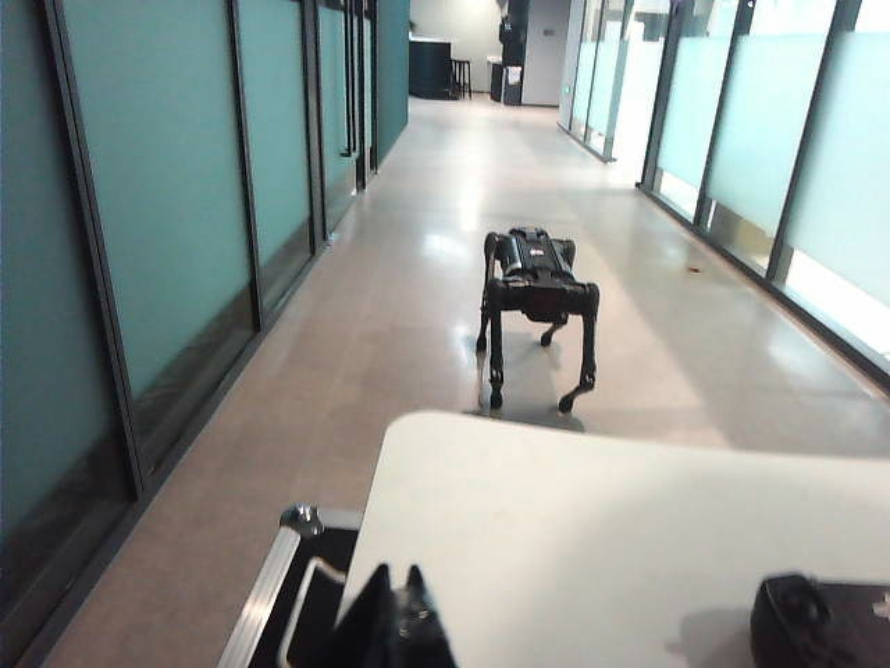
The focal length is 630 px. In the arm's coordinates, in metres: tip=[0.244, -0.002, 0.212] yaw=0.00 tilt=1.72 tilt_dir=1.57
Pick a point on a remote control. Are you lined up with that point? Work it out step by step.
Remote control: at (821, 628)
Spot straight below the gripper: below the image
Offset right in the image ≈ 0.227 m
Offset up in the image ≈ 0.213 m
Image right, in the arm's axes = (cos(yaw), sin(yaw)) = (cos(0.00), sin(0.00)) = (1.000, 0.000)
Image up, in the arm's axes = (-sin(yaw), cos(yaw)) = (0.000, 1.000)
Move = offset right · image right + offset up · image up = 0.227 · (1.000, 0.000) + 0.213 · (0.000, 1.000) = (0.227, 0.213) m
New position = tip + move = (0.244, -0.002) + (0.227, 0.213) = (0.471, 0.211) m
Length of the move = √(0.227² + 0.213²) = 0.311 m
Lined up (within 0.02 m)? 0.311 ≥ 0.02, so no
